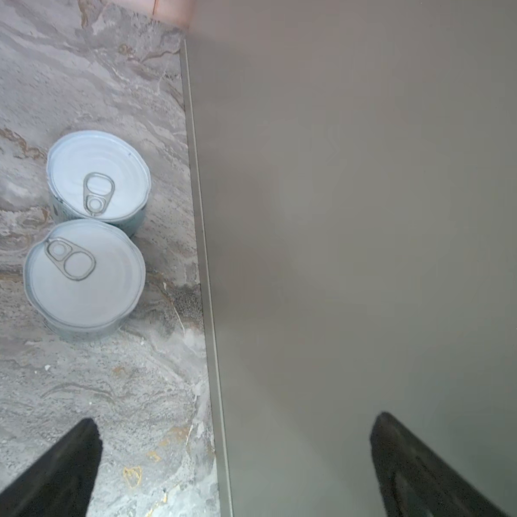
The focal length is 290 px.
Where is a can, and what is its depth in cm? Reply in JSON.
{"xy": [98, 169], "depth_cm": 22.7}
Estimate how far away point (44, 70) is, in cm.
29.9
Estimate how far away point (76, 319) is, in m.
0.189
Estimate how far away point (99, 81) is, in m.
0.324
